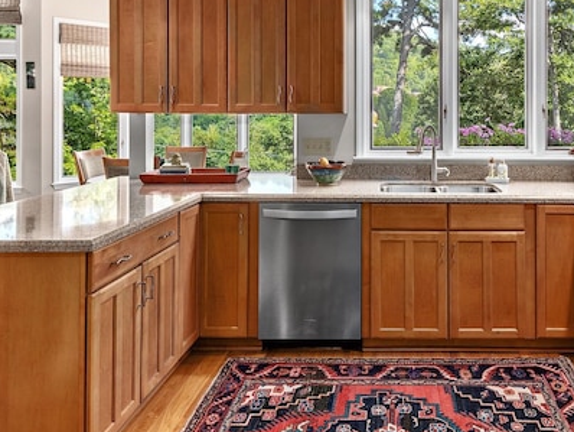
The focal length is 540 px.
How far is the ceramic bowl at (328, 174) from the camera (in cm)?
331.7
